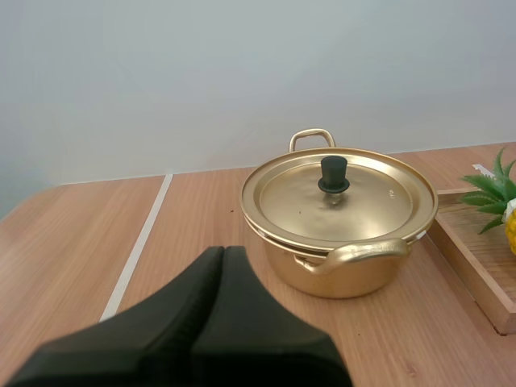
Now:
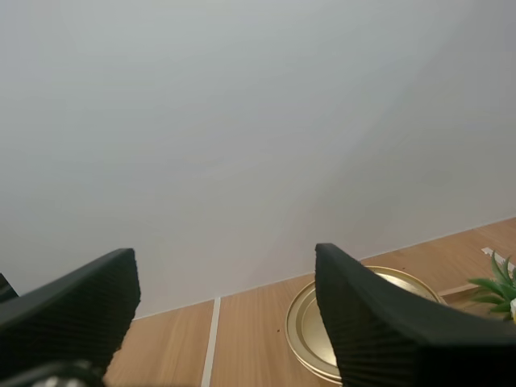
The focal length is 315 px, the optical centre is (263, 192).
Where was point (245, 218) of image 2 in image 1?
[215, 78]
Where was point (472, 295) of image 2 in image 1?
[455, 200]
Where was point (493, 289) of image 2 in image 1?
[487, 188]
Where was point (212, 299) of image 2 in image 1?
[163, 175]
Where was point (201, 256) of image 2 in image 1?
[156, 119]
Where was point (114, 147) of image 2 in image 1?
out of view
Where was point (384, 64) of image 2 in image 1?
out of view
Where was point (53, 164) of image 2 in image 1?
out of view
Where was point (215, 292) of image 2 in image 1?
[168, 169]
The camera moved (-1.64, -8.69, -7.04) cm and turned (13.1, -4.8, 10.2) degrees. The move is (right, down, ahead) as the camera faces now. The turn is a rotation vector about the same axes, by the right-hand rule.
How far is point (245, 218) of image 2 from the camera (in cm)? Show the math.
Same point in image 1: (215, 78)
Lens distortion: small
With the camera's turn undone = (215, 78) rotated by (-13.1, 4.8, -10.2) degrees = (231, 162)
Shift in y = 162 - 218 = -56 px
Pixels from centre = 162 - 192 = -30 px
Depth = (focal length * move down - pixels from centre * move ahead) / shift = (315 * (-8.69) - (-30) * (-7.04)) / (-56) = (-2737.35 - 211.2) / (-56) = -2948.55 / (-56) = 52.7 cm
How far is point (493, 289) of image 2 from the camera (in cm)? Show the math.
Same point in image 1: (487, 188)
Lens distortion: small
With the camera's turn undone = (487, 188) rotated by (-13.1, 4.8, -10.2) degrees = (534, 217)
Shift in y = 217 - 289 = -72 px
Pixels from centre = 217 - 192 = 25 px
Depth = (focal length * move down - pixels from centre * move ahead) / shift = (315 * (-8.69) - 25 * (-7.04)) / (-72) = (-2737.35 - (-176)) / (-72) = -2561.35 / (-72) = 35.6 cm
